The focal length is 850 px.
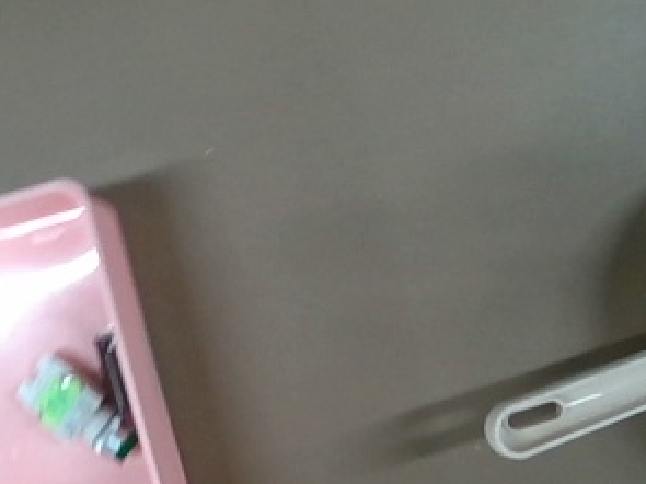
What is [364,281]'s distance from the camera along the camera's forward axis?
550 mm

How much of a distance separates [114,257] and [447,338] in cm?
21.7

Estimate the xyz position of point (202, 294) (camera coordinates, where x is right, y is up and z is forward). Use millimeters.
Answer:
(-79, -34, 548)

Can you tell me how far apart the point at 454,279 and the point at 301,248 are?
9.9cm

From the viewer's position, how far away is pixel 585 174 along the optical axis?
55.1 centimetres

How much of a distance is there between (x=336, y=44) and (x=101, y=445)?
0.30m

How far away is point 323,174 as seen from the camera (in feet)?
1.80

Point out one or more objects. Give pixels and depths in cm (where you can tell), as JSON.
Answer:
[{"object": "dark block", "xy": [117, 397]}, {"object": "white component", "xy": [68, 406], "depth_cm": 54.5}, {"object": "bin", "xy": [163, 463], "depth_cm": 48.7}]

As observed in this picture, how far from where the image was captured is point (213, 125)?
546 mm

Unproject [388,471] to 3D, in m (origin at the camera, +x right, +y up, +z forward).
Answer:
(0.043, -0.151, 0.553)

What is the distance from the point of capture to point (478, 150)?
54.9cm

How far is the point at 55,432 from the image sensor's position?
548 millimetres

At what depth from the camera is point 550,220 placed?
551 mm

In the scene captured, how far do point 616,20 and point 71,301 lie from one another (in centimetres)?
38.3

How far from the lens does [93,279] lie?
0.55 metres
